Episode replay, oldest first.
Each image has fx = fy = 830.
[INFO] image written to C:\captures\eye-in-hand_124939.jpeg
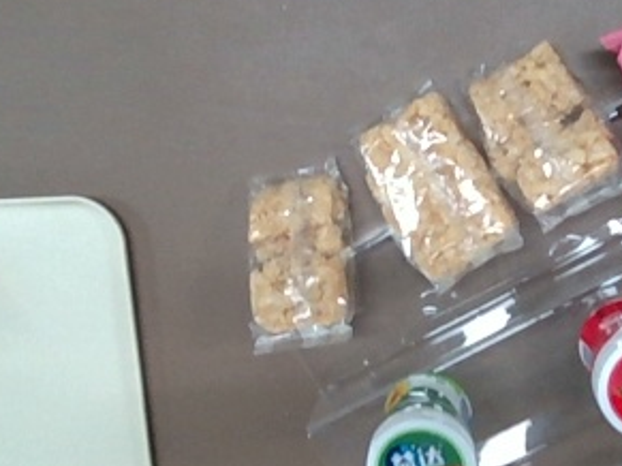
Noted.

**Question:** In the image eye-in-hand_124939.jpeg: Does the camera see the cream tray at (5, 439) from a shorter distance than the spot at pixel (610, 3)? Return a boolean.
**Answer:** false

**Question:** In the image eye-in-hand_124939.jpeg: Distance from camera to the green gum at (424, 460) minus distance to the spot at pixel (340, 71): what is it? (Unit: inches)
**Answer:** -6.2

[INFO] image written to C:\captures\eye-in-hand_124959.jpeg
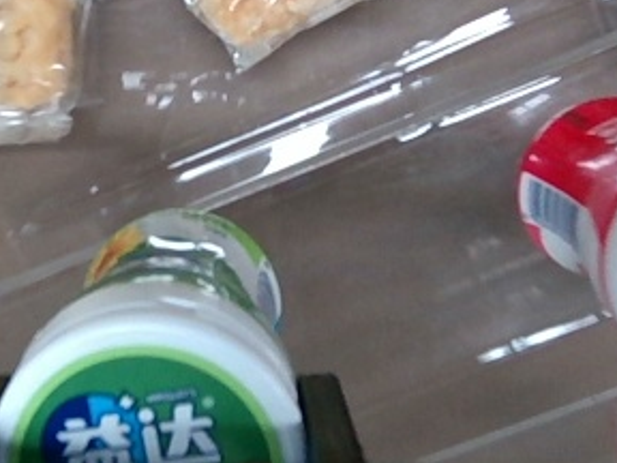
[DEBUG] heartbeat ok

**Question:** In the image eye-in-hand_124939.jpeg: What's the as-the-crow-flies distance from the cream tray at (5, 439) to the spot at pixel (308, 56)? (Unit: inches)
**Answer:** 14.1

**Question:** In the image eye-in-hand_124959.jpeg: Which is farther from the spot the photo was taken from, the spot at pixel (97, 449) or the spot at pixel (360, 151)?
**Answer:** spot at pixel (360, 151)

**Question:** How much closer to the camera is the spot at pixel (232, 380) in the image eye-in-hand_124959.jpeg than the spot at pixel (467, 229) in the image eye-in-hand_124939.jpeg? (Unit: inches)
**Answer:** 14.1

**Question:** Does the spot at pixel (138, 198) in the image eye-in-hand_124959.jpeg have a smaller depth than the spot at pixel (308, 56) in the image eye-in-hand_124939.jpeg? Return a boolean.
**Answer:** true

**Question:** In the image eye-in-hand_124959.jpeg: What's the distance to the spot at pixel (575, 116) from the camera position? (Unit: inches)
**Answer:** 9.1

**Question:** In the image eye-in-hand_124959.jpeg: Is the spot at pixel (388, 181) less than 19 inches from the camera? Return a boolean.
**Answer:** true

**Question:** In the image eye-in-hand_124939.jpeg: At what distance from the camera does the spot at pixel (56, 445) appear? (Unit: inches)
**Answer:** 24.5

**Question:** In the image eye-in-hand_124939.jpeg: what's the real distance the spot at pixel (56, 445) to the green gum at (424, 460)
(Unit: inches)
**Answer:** 13.3

